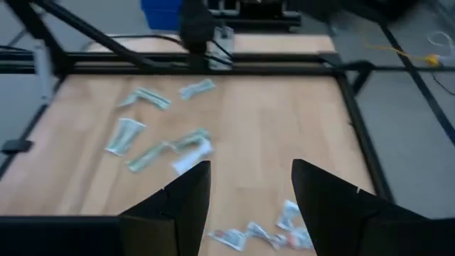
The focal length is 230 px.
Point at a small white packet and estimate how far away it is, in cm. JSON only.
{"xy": [231, 237], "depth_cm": 38.0}
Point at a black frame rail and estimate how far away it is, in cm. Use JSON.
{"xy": [124, 61], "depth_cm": 63.3}
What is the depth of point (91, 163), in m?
0.46
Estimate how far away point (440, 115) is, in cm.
159.2
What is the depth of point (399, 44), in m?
2.09
